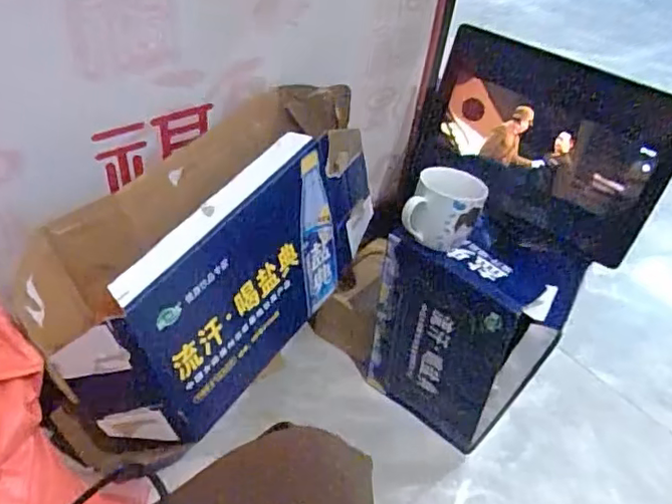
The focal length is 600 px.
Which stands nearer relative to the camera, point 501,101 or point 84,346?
point 84,346

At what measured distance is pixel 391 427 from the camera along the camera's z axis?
930 mm

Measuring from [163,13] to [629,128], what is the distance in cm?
54.5

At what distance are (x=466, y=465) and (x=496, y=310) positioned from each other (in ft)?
0.98

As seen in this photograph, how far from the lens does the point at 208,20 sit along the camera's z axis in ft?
2.08

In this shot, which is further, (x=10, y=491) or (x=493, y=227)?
(x=493, y=227)

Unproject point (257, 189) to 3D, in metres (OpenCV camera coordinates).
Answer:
(-0.089, -0.072, 0.681)

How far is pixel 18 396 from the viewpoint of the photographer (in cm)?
54.2

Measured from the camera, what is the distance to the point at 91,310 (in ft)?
2.12

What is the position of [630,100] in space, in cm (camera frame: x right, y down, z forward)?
(34.4, -17.7, 71.1)

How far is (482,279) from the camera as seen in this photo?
75.0 cm

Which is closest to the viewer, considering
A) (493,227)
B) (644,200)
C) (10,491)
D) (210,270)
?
(10,491)

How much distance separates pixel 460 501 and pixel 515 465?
0.364 ft

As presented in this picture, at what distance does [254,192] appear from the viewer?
67.8cm

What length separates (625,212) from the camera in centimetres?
76.2

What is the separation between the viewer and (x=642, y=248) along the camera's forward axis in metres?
1.30

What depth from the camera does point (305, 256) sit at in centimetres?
79.1

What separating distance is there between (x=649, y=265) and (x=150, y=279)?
1100 millimetres

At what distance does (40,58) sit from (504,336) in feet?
1.93

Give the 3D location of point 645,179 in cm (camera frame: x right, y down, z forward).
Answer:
(37.6, -8.8, 73.9)

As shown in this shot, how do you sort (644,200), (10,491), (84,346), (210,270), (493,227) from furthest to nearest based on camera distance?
1. (493,227)
2. (644,200)
3. (210,270)
4. (84,346)
5. (10,491)

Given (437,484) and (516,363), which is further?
(437,484)

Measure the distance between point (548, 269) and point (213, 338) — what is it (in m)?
0.44
